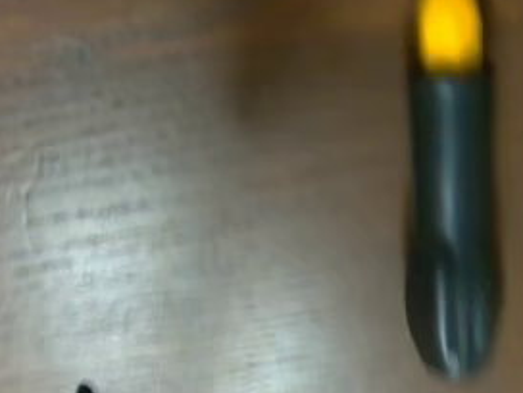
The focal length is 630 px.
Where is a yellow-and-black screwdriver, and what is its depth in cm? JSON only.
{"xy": [454, 278], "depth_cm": 13.8}
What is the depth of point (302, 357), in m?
0.168
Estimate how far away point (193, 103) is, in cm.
13.3
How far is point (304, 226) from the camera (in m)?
0.149
